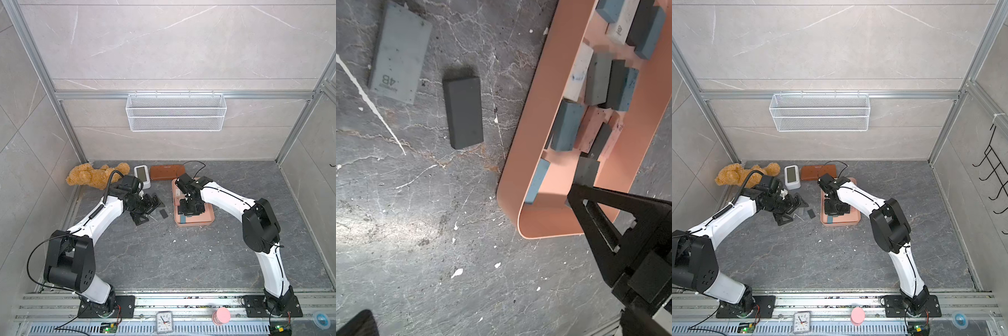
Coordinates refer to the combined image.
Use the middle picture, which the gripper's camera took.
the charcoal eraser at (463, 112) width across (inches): 1
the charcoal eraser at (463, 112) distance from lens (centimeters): 18
